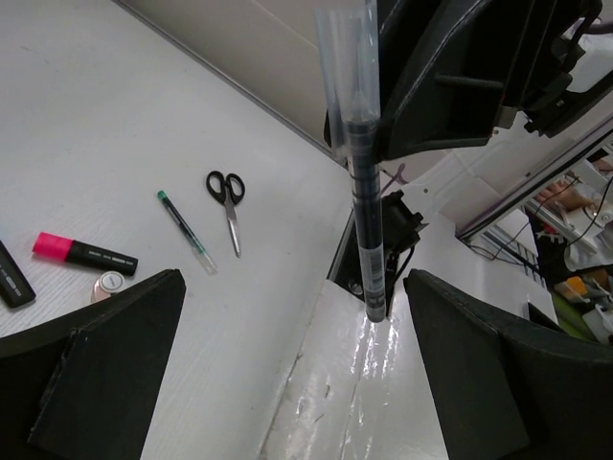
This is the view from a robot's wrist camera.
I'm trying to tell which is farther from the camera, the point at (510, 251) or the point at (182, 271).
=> The point at (510, 251).
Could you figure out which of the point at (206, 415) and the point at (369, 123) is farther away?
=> The point at (206, 415).
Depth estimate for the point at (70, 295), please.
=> About 39.8 centimeters.
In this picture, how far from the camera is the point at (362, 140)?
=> About 10.6 centimeters.
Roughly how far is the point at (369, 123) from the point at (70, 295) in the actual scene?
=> About 41.2 centimeters.
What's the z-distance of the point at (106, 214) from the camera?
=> About 47.5 centimeters.
